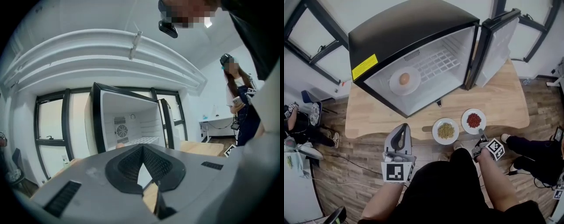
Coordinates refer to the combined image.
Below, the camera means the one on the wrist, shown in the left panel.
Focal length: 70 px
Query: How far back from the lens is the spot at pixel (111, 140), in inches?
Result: 14.1 inches.
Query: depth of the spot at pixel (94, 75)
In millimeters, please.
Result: 745 millimeters.
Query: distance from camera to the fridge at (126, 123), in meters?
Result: 0.472 meters.
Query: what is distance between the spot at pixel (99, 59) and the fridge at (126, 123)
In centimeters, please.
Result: 96.4 centimeters.
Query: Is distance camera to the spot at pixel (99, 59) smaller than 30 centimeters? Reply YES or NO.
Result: NO.
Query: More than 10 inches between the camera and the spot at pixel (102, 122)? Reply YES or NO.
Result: NO.
